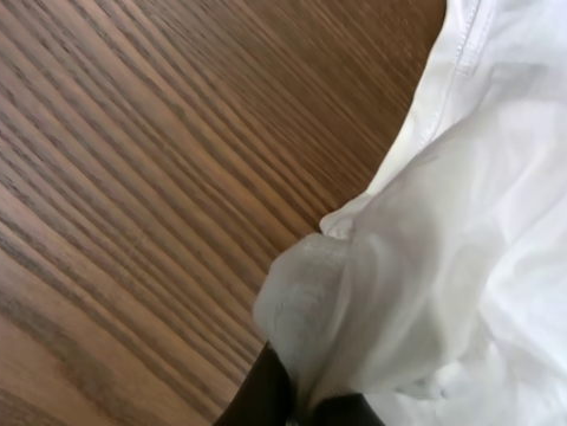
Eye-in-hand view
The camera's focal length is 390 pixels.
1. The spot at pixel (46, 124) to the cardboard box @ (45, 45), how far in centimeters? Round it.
Not visible
